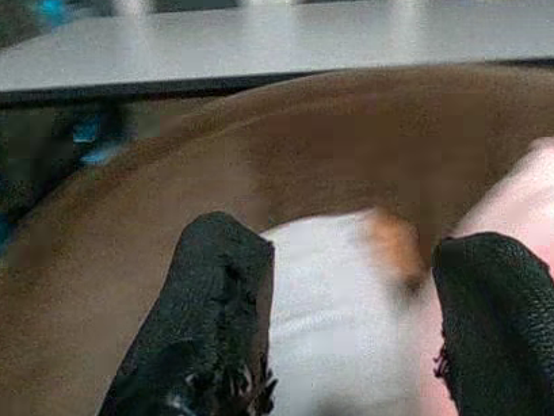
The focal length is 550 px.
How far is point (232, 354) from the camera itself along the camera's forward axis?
0.212 ft

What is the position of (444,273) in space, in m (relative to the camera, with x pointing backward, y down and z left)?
(-0.092, 0.011, -0.029)

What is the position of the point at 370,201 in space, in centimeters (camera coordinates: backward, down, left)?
(-56.0, -0.7, -9.7)

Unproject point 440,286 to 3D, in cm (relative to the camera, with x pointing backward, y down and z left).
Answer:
(-9.4, 1.4, -2.9)

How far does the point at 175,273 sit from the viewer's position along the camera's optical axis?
7.6 cm

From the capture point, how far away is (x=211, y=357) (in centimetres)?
6.3

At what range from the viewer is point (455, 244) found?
0.091 metres

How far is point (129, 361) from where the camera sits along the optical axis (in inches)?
2.54

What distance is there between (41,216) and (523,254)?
20.35 inches

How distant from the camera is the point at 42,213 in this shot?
53.2 cm

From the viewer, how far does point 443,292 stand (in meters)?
0.093

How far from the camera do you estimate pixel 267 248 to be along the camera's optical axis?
0.288 feet

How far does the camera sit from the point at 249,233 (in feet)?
0.295
